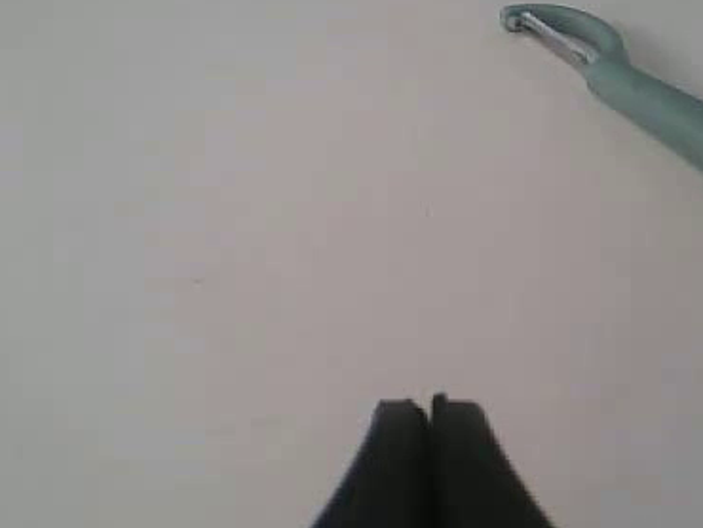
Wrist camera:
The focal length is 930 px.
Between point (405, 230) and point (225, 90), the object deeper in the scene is point (225, 90).
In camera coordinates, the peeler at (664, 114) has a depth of 357 mm.
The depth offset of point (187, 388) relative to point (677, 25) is -133 mm.
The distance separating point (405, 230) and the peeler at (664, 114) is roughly 114 mm.
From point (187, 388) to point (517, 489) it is 213 mm.
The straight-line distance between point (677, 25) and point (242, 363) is 268 mm.
